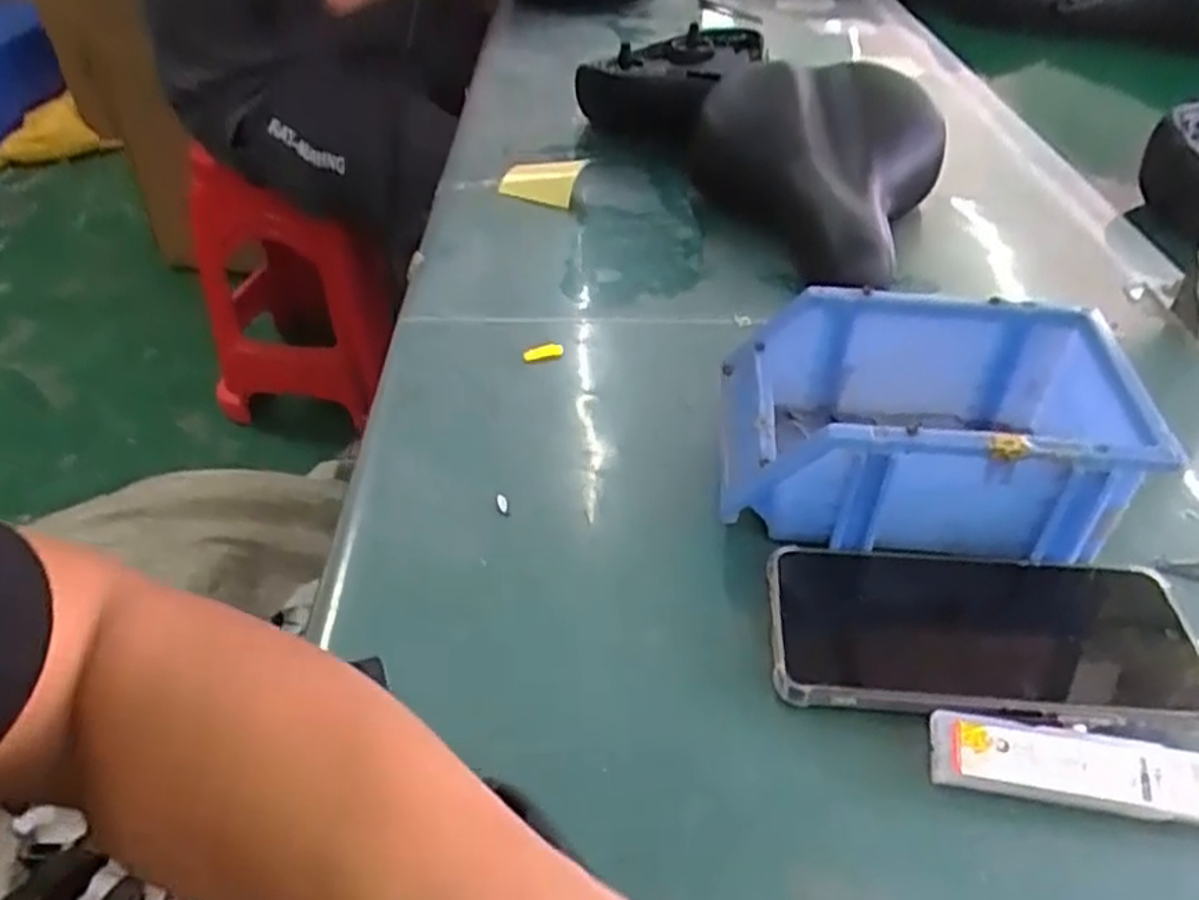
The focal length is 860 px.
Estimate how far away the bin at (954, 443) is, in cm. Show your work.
Edge pixels: (720, 422), (1184, 451)
True span ≈ 22.5 cm
Span in the image = √((1184 − 720)² + (451 − 422)²) = 465 px
Distance from the camera = focal length × true span ÷ span in the image = 860 × 22.5 ÷ 465 = 41.6 cm
